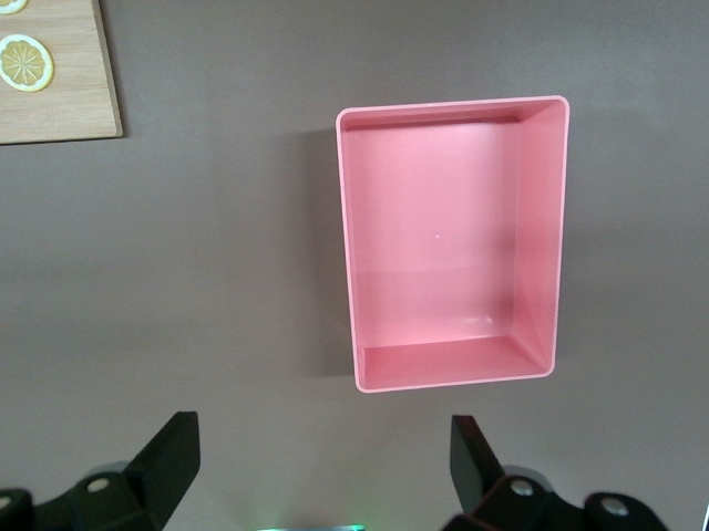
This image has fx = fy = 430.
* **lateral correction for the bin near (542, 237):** Right
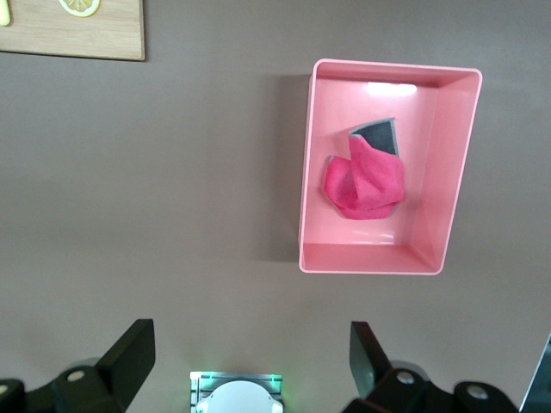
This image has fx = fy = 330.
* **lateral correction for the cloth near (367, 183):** Right
